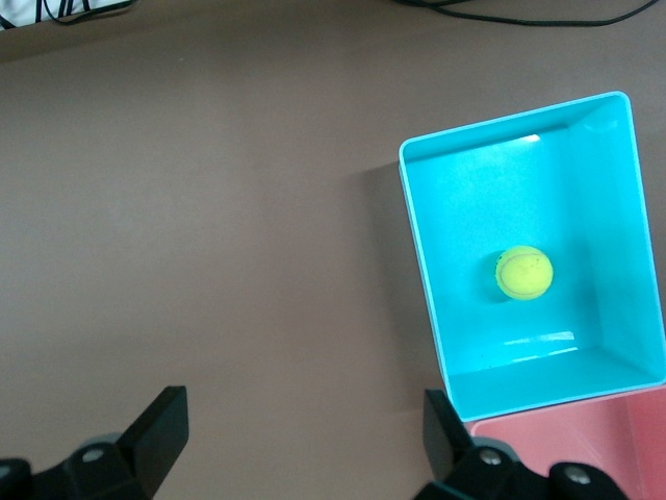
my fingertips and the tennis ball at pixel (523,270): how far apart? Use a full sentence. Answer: The gap from the gripper tips to the tennis ball at pixel (523,270) is around 0.384 metres.
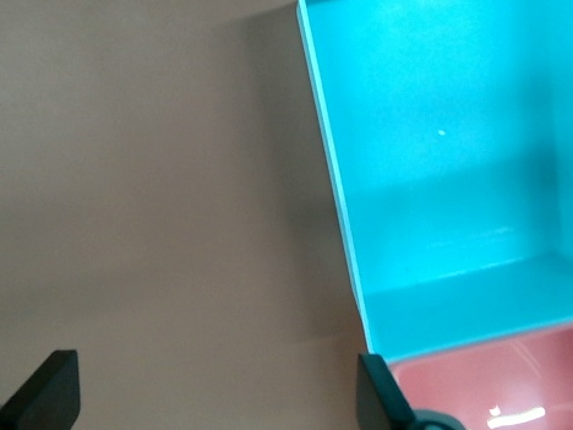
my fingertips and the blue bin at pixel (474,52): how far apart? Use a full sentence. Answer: The gap from the gripper tips to the blue bin at pixel (474,52) is around 0.394 metres.
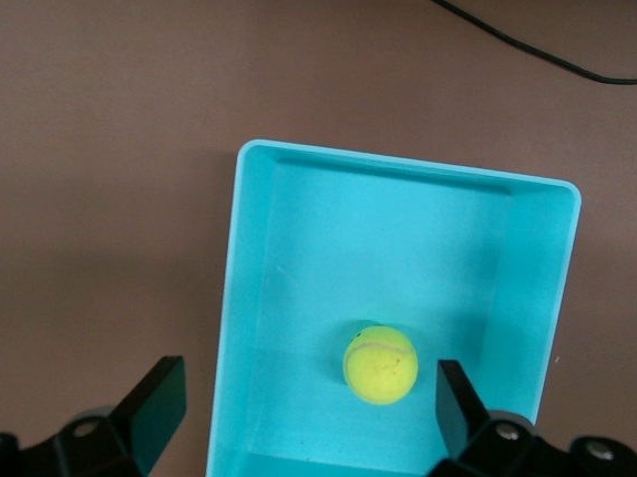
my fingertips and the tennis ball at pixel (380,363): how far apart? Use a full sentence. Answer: The gap from the gripper tips to the tennis ball at pixel (380,363) is around 0.202 metres.
